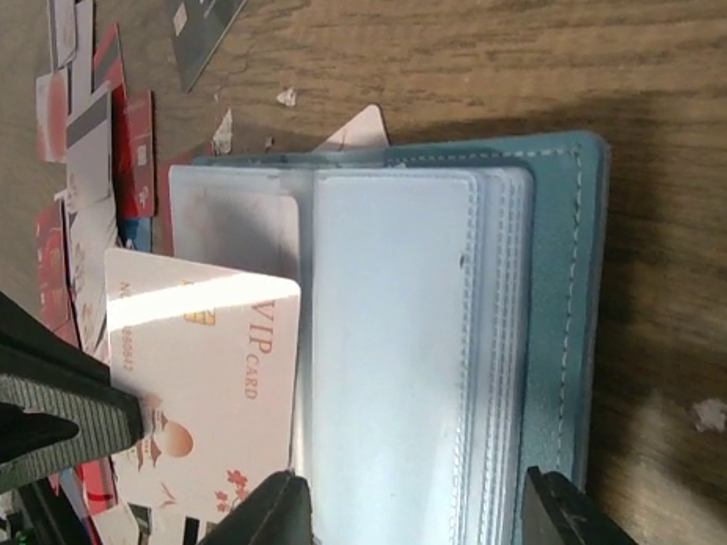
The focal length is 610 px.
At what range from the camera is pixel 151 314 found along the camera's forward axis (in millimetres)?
158

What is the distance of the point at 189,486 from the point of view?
0.564 ft

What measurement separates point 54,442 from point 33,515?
1.196ft

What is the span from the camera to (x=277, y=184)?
0.163 meters

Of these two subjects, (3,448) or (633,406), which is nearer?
(633,406)

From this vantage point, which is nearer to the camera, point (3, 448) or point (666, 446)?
point (666, 446)

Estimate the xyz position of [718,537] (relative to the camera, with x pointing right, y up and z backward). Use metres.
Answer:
(0.056, -0.042, -0.091)

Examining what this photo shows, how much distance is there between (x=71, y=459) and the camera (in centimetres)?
17.8

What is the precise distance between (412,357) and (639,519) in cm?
5.1

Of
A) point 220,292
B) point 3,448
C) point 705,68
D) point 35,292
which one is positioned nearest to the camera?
point 705,68

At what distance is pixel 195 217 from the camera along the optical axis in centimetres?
19.0

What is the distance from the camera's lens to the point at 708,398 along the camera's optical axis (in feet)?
0.301

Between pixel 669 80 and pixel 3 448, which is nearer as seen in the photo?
pixel 669 80

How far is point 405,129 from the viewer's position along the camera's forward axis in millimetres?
144

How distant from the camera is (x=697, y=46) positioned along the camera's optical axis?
91 mm

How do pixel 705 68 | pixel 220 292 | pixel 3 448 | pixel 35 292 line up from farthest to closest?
pixel 35 292 > pixel 3 448 > pixel 220 292 > pixel 705 68

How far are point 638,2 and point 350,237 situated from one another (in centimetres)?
7.2

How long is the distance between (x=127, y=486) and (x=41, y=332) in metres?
0.053

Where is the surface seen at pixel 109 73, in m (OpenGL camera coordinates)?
(-0.124, 0.097, -0.309)

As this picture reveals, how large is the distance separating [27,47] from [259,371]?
0.406 meters

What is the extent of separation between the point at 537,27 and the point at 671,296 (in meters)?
0.056

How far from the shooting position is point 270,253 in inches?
6.58

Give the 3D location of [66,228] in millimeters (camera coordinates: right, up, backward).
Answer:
(-180, 27, -385)
